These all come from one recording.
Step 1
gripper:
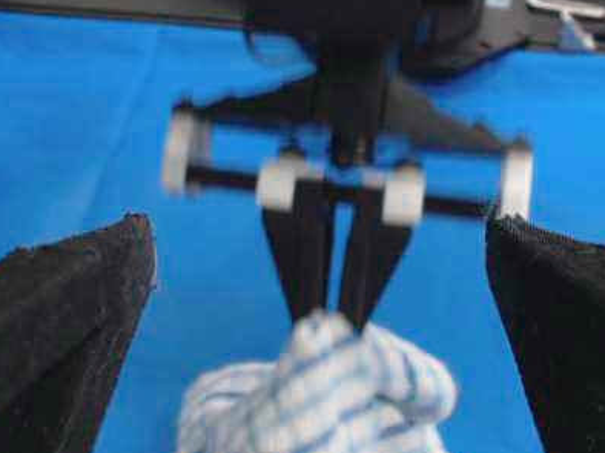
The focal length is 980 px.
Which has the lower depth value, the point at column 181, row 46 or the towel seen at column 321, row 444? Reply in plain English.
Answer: The towel seen at column 321, row 444, it seems.
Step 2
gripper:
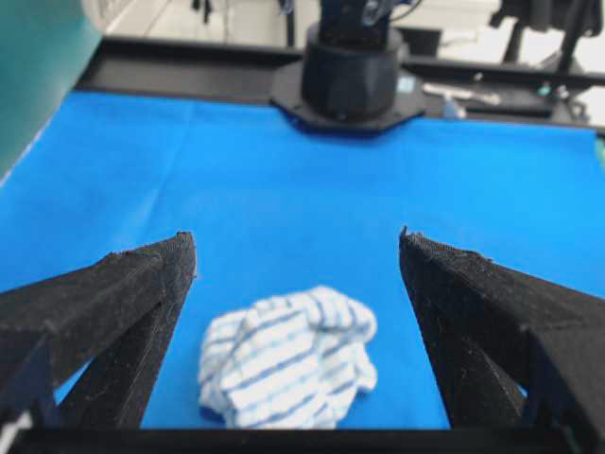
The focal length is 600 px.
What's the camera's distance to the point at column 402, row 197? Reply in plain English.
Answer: That's 0.651 m.
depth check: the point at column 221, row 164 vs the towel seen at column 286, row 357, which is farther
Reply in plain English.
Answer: The point at column 221, row 164 is the more distant one.
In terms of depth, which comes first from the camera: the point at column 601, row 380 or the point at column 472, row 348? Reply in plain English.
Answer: The point at column 601, row 380 is nearer the lens.
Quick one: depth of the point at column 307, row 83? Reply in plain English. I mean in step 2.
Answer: Looks like 0.775 m.
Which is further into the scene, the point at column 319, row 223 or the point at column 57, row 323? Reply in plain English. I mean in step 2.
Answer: I think the point at column 319, row 223.
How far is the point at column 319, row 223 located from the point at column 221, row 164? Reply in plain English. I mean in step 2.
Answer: 0.148 m
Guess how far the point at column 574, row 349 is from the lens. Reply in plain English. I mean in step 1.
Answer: Close to 0.124 m.
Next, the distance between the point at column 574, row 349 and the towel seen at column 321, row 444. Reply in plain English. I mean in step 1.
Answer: About 0.207 m apart.
